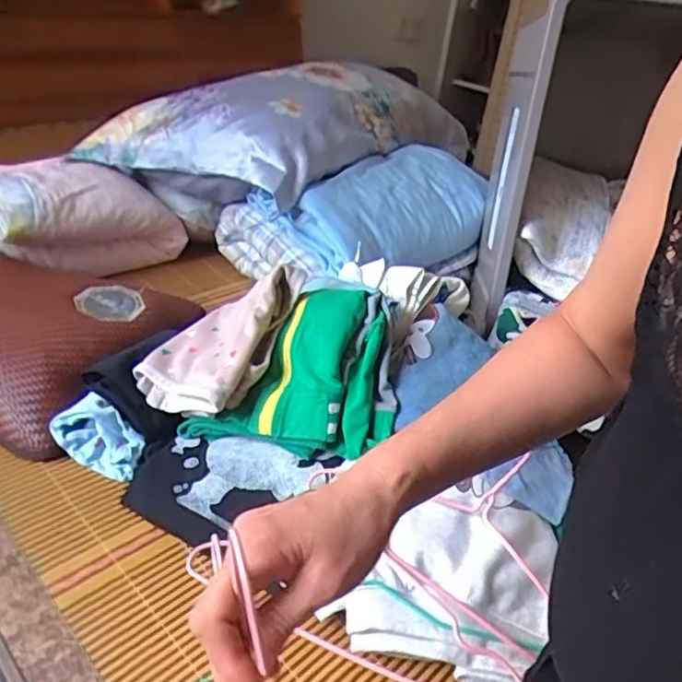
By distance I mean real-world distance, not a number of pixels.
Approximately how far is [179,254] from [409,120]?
1.804 feet

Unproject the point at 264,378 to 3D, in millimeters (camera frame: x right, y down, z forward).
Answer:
(-76, 37, 613)

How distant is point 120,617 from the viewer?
0.53 m

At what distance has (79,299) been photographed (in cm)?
78.5

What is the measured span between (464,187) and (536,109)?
1.129 feet

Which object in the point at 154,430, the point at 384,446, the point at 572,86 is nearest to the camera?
the point at 384,446

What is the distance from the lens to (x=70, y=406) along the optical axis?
660 millimetres

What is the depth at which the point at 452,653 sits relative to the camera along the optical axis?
0.49 m

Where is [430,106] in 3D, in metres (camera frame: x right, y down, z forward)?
(0.194, -0.505, 1.331)

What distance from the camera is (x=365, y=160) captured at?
1045 millimetres

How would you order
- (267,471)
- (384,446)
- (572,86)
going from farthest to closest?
(572,86)
(267,471)
(384,446)

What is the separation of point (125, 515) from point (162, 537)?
0.155 ft

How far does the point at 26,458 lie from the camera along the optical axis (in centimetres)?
65.1

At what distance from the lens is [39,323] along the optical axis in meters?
0.73

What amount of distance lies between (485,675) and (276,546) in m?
0.29

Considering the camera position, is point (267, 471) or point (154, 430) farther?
point (154, 430)

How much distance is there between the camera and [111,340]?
74.9cm

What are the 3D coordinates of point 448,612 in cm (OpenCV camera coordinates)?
(8.7, 22.0, 50.2)

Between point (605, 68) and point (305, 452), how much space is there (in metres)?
0.87

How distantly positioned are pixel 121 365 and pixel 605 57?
912 millimetres

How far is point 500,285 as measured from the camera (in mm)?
787

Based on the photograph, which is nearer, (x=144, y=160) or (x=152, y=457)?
(x=152, y=457)
